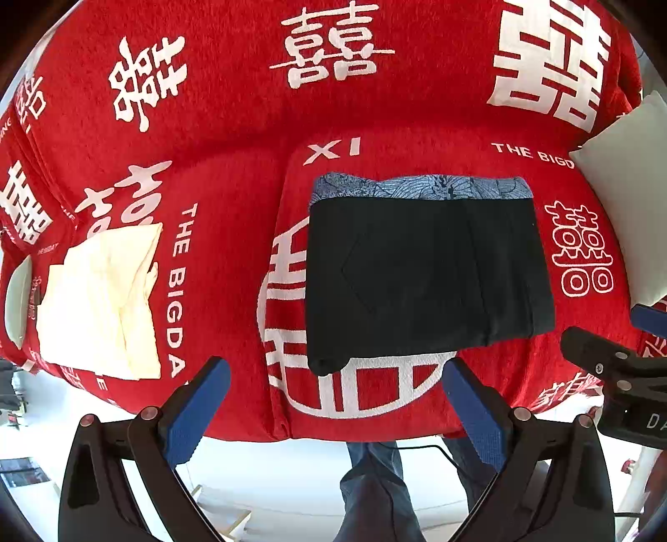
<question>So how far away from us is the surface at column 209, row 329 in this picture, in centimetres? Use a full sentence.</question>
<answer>The depth of the surface at column 209, row 329 is 34.7 centimetres.</answer>
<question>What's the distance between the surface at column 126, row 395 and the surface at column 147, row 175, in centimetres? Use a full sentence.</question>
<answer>The straight-line distance between the surface at column 126, row 395 and the surface at column 147, row 175 is 49.1 centimetres.</answer>
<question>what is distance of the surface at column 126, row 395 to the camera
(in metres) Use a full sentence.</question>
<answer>The range from the camera to the surface at column 126, row 395 is 0.357 metres.</answer>
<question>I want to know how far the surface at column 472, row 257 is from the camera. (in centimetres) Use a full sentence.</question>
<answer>The surface at column 472, row 257 has a depth from the camera of 24.6 centimetres.</answer>
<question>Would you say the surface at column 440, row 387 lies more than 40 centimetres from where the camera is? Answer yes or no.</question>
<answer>no</answer>
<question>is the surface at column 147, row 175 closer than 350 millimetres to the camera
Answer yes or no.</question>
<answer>no</answer>
